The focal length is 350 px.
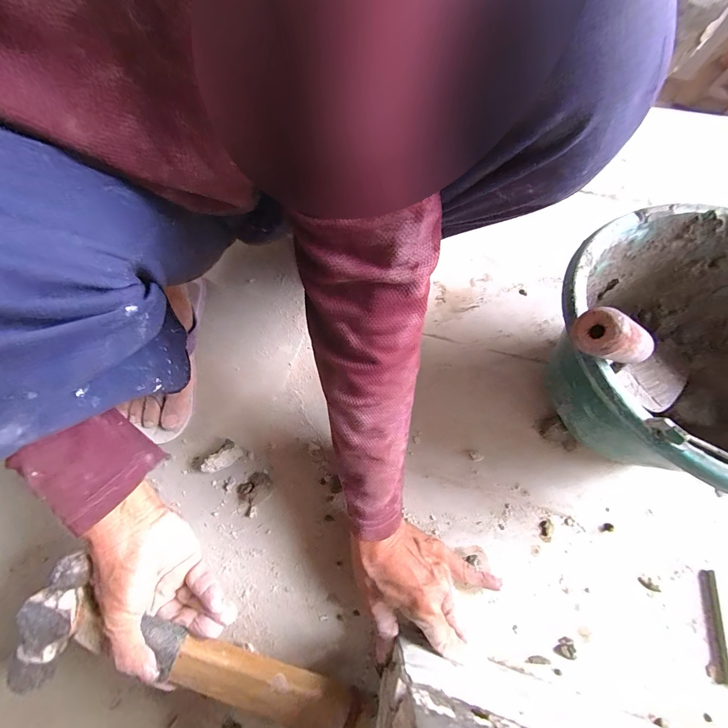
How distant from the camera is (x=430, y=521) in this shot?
389mm

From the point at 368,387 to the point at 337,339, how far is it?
0.139 feet

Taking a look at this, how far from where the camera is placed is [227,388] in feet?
1.493

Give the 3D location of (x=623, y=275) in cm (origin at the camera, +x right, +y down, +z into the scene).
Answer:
(28.7, -9.8, 38.4)

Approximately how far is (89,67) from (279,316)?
1.167 feet

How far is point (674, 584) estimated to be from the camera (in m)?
0.360

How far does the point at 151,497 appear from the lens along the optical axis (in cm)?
31.7

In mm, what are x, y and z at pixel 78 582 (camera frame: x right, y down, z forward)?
(-227, 174, 276)

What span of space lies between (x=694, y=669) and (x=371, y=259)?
1.596 ft

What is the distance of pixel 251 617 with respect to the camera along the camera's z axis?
1.164 ft

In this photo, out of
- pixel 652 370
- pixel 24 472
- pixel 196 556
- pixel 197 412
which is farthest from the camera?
pixel 197 412

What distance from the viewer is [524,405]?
0.443m

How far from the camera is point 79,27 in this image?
143 mm

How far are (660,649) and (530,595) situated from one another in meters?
0.124

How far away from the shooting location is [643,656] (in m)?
0.335

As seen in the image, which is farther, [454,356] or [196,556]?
[454,356]

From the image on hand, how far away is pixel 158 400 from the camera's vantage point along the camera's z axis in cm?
43.2

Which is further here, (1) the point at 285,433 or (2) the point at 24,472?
(1) the point at 285,433

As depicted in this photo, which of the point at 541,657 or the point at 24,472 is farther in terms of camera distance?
the point at 541,657

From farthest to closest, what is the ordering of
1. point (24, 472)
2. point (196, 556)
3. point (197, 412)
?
point (197, 412) > point (196, 556) > point (24, 472)

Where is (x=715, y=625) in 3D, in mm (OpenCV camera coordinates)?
(348, 259, 344)

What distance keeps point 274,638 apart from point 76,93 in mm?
443

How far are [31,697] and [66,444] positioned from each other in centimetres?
26.7
